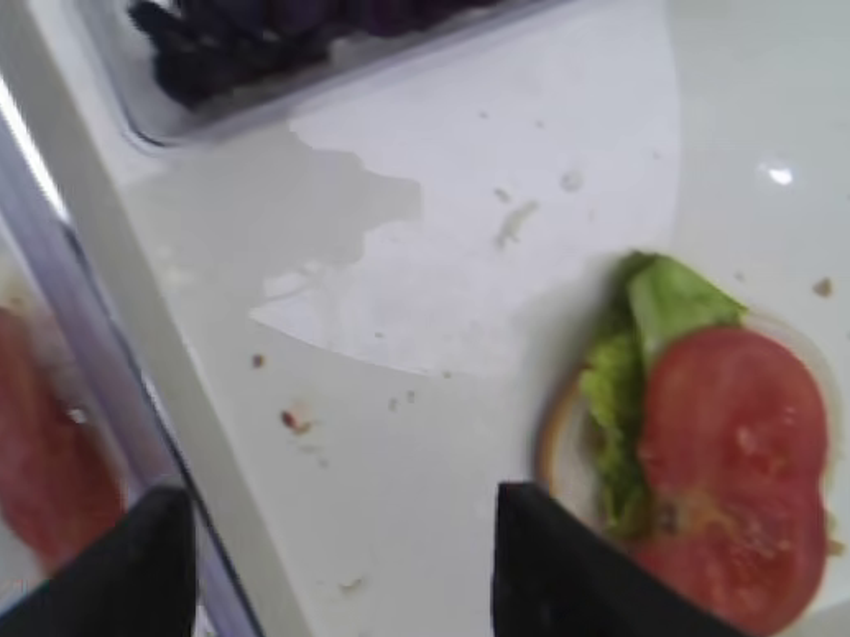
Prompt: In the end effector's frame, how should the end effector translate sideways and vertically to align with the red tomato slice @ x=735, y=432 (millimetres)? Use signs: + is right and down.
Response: 104, 26

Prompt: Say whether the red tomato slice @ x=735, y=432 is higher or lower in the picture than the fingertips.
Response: higher

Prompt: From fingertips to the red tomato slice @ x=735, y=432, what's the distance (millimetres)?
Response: 139

